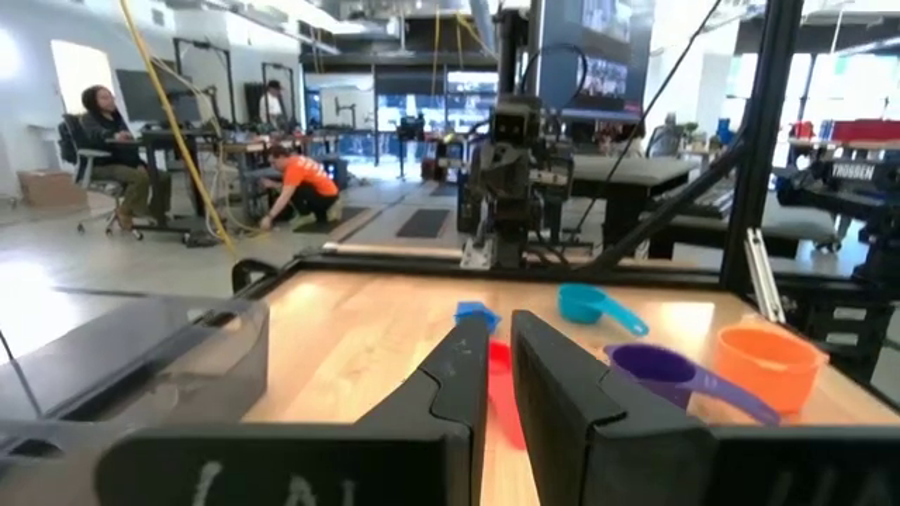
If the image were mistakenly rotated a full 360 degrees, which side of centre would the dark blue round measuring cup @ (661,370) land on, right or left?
right
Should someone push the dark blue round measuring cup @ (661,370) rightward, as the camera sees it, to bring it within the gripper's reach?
no
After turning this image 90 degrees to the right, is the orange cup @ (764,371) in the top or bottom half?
bottom
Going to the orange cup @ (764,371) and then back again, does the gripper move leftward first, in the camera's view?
no
